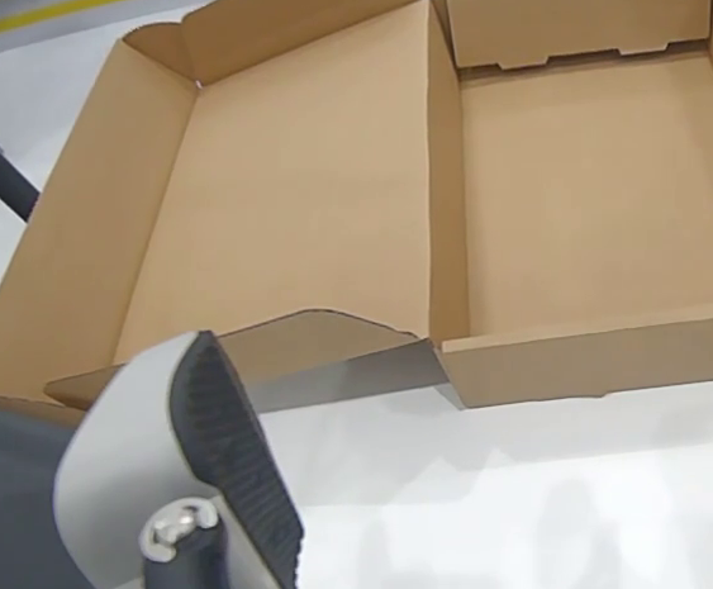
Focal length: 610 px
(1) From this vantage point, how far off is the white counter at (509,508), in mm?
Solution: Approximately 291 millimeters
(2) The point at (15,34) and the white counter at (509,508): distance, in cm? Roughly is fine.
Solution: Approximately 222 centimeters
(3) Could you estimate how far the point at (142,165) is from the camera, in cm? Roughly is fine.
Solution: Approximately 47 centimeters
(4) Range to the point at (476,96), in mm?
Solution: Approximately 495 millimeters
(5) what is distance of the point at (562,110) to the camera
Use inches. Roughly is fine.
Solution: Approximately 18 inches
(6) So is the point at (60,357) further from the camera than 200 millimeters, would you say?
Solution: Yes
